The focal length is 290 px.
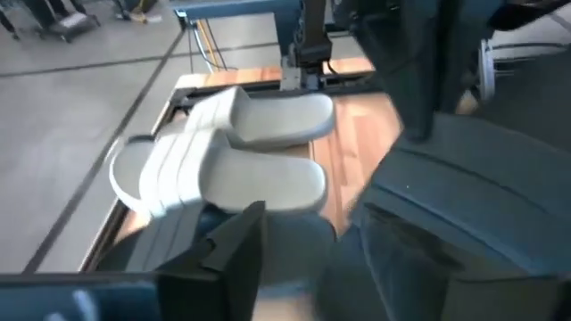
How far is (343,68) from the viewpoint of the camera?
0.799 metres

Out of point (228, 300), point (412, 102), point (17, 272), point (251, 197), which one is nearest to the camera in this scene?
point (228, 300)

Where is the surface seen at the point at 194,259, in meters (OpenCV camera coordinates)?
(-0.020, 0.021, 0.063)

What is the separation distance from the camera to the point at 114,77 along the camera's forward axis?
9.297ft

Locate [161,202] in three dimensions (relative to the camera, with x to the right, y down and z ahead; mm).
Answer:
(-133, 41, 303)

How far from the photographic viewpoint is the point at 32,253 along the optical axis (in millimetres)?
1568

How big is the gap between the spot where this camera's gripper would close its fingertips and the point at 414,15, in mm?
97

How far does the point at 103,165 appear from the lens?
1983 millimetres

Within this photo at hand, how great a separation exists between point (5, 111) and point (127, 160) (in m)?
3.310

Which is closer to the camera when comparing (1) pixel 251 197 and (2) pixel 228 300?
(2) pixel 228 300

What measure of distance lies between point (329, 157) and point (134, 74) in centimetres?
287.1

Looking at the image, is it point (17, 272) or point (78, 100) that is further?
point (78, 100)

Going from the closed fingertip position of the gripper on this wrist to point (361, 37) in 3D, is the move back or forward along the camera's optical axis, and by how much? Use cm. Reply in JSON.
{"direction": "forward", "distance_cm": 4.8}

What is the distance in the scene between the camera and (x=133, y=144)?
0.378 m

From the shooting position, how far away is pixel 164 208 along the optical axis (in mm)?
303

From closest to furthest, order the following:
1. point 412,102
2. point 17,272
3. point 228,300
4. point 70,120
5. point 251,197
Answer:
point 228,300 < point 412,102 < point 251,197 < point 17,272 < point 70,120

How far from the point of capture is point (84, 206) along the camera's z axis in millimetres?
1754

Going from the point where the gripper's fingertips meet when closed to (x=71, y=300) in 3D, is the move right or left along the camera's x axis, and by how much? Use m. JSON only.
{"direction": "left", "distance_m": 0.037}

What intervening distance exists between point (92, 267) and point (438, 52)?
566 millimetres

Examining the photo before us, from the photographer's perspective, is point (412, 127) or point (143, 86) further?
point (143, 86)

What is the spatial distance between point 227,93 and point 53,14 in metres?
4.349

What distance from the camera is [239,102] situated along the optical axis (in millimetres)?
407

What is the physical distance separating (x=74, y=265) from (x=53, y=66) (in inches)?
104.82

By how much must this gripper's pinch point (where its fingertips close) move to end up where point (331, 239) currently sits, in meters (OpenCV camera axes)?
(0.031, 0.052, 0.162)

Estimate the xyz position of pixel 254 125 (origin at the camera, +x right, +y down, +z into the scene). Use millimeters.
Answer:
(-46, -53, 399)

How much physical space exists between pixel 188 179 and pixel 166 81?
2679mm

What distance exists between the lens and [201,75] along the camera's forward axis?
2.927 feet
